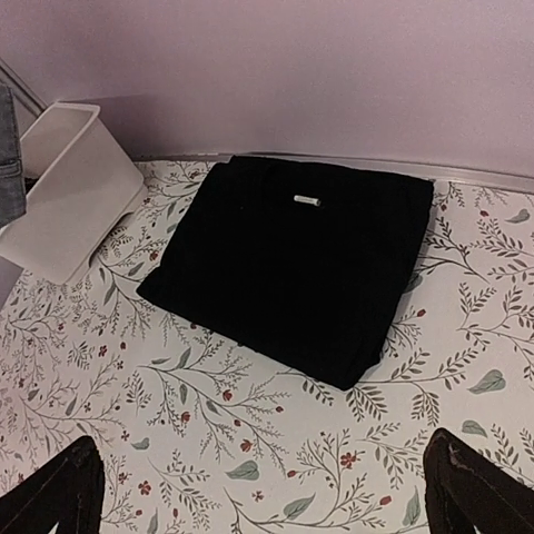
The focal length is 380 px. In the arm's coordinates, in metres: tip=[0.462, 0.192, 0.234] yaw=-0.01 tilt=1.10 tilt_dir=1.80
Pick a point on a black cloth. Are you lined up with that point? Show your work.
Black cloth: pixel (298, 280)
Going straight down, the gripper lands at: (382, 473)
Offset right in the picture ≈ -0.053 m
Offset up in the picture ≈ 0.187 m
Picture right, in the arm's axes = (cos(yaw), sin(yaw)) = (cos(-0.01), sin(-0.01)) = (1.000, -0.010)
Picture up, in the arm's axes = (-sin(yaw), cos(yaw)) = (0.010, 1.000)
Move = offset right × picture right + offset up × picture up = -0.053 × (1.000, -0.010) + 0.187 × (0.010, 1.000) = (-0.051, 0.188) m
Target = tip + move = (0.462, 0.192) + (-0.051, 0.188) = (0.411, 0.380) m
Length of the move = √((-0.051)² + 0.188²) = 0.195 m
Lined up (within 0.02 m)? 0.195 ≥ 0.02, so no
